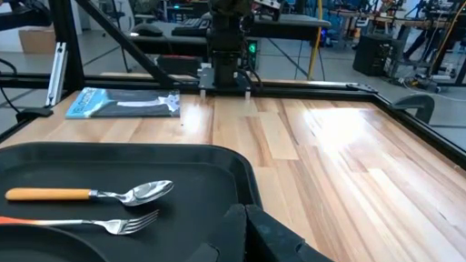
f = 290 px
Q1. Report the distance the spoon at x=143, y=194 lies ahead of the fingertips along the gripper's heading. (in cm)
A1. 20.3

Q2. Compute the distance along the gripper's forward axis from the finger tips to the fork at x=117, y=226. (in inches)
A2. 6.5

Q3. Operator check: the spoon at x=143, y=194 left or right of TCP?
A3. left

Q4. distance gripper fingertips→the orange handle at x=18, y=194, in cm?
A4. 32.6

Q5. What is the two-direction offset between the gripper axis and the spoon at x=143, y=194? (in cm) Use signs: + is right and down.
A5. (-9.6, 9.2)

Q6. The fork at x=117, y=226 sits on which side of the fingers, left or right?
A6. left

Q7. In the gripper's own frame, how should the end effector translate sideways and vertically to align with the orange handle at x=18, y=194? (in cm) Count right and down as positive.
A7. (-23.9, 9.1)

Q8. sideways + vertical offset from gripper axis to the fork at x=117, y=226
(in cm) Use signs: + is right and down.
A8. (-11.6, 11.0)

